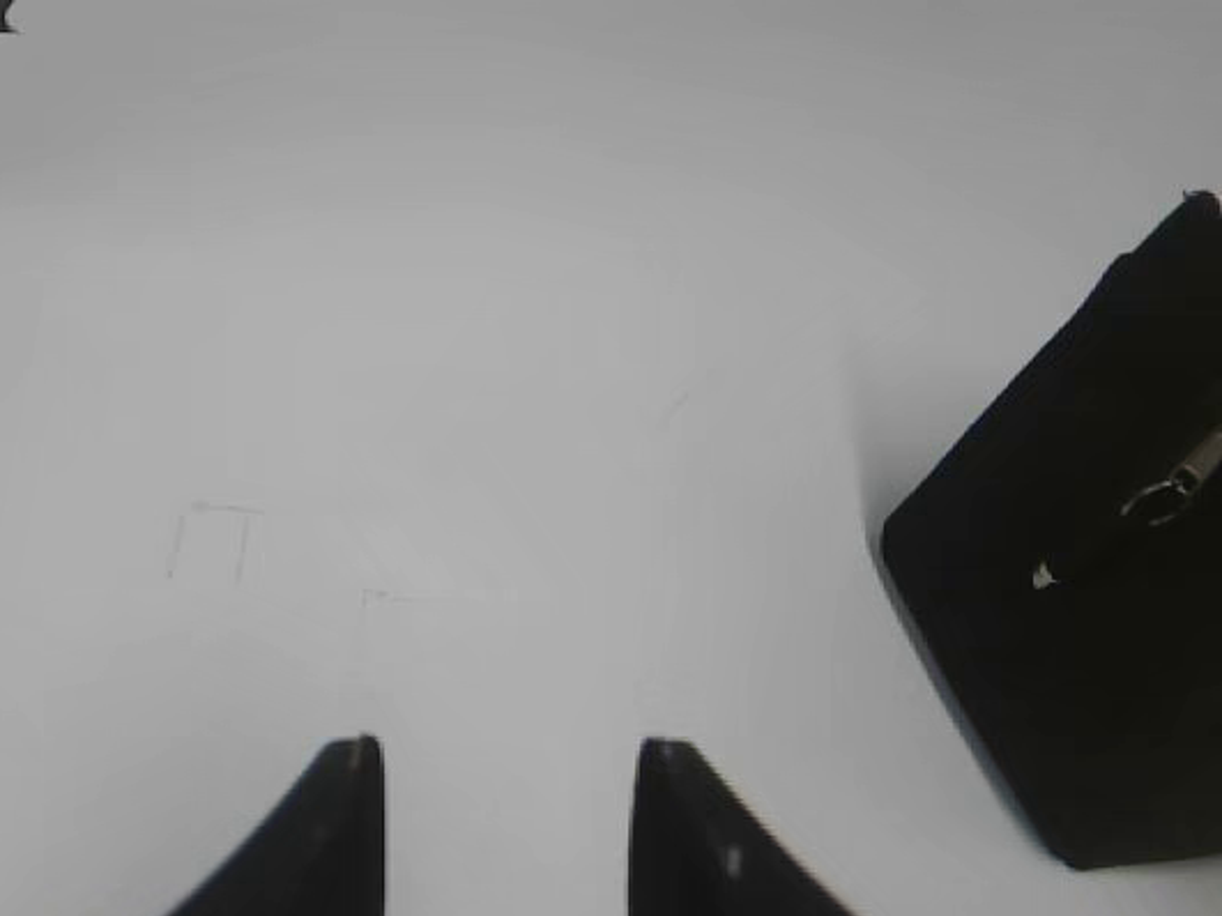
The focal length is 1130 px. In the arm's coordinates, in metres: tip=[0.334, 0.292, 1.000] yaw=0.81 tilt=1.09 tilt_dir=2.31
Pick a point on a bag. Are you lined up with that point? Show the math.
Bag: at (1085, 622)
Going straight down, the gripper lands: below the picture
Offset right in the picture ≈ 0.171 m
Offset up in the picture ≈ 0.126 m
Picture right, in the arm's axes = (cos(yaw), sin(yaw)) = (cos(0.81), sin(0.81)) = (0.689, 0.724)
Picture up, in the arm's axes = (-sin(yaw), cos(yaw)) = (-0.724, 0.689)
Move = offset right · picture right + offset up · picture up = 0.171 · (0.689, 0.724) + 0.126 · (-0.724, 0.689) = (0.027, 0.211) m
Goal = tip + move = (0.334, 0.292) + (0.027, 0.211) = (0.361, 0.503) m
Distance to move = √(0.027² + 0.211²) = 0.213 m
Lined up (within 0.02 m)? 0.213 ≥ 0.02, so no
